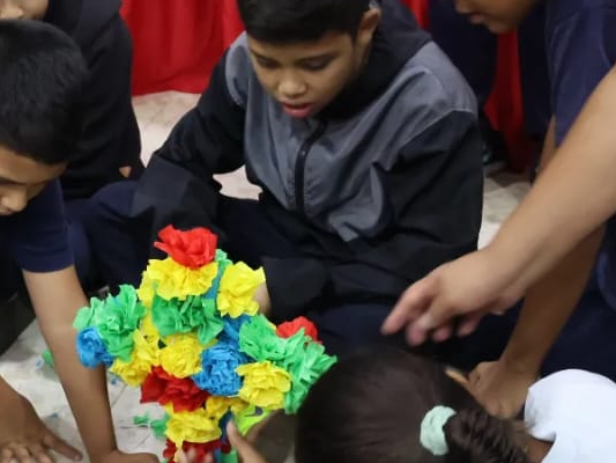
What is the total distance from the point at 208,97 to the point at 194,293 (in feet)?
2.27

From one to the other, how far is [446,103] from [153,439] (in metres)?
0.64

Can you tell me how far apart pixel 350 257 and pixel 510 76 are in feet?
2.54

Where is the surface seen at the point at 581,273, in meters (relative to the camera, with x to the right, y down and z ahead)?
(0.35, 0.06, 1.46)

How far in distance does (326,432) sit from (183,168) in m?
0.86

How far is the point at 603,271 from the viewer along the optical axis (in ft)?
4.99

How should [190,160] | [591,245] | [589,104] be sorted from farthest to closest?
[190,160], [591,245], [589,104]

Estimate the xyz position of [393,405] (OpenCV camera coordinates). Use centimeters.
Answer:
(7, 15, 95)

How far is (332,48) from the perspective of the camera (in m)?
1.46

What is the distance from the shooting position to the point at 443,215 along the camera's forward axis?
1586 mm

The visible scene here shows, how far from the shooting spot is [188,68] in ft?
8.12

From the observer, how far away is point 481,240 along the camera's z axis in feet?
6.84

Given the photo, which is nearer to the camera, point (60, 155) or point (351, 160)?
point (60, 155)

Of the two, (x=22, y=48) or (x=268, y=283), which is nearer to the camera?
(x=22, y=48)

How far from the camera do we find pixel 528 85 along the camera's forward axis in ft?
6.75

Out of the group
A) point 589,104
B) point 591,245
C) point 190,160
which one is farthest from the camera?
point 190,160

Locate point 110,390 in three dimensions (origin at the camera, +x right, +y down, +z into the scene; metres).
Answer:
(-0.32, 0.25, 1.73)

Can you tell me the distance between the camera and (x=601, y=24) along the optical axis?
4.42 ft

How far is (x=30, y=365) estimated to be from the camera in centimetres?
176

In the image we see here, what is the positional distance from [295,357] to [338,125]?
1.84ft

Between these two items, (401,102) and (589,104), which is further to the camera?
(401,102)

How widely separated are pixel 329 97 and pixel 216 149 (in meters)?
0.26

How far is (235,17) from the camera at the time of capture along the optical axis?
7.67ft
